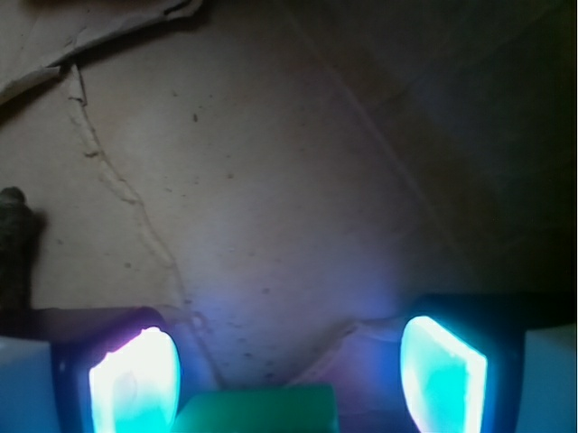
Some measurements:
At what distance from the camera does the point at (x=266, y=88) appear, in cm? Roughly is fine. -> 8 cm
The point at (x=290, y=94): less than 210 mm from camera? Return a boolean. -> true
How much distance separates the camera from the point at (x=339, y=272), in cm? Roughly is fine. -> 8 cm
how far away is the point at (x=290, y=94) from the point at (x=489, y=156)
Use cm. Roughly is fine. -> 6 cm
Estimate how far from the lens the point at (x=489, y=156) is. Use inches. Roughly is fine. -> 3 in
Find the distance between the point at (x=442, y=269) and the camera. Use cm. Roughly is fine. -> 8 cm
